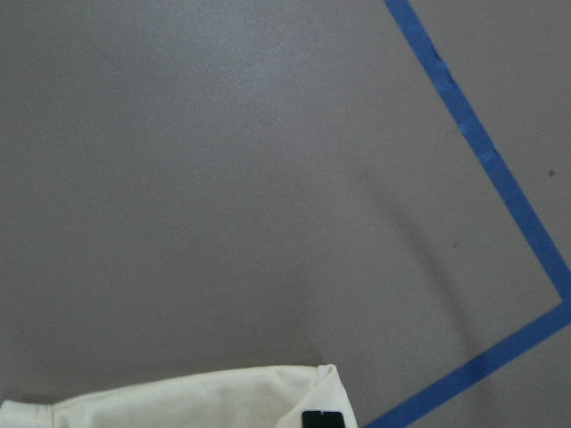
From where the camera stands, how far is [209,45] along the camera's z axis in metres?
0.189

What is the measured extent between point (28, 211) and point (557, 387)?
25.2 cm

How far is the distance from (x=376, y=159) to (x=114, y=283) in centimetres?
13.0

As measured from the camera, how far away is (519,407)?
18.6cm

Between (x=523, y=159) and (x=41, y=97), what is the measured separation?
0.731ft

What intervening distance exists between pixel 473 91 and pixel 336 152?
70 millimetres

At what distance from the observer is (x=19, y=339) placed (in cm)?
18.2

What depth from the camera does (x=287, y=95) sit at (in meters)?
0.190

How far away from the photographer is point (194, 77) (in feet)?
0.618

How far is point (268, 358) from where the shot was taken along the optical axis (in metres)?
0.182

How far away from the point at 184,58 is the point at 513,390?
8.38 inches

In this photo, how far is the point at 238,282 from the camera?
7.23 inches

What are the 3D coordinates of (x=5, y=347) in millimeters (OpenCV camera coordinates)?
(-124, 60, 182)

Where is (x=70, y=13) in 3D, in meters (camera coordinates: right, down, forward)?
(-0.100, -0.092, 0.189)

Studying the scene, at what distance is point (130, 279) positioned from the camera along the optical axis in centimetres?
18.3

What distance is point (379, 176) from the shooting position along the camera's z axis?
7.45 inches

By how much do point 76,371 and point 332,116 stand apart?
0.530 feet

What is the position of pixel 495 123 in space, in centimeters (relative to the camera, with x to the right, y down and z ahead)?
(9.7, -4.1, 19.2)
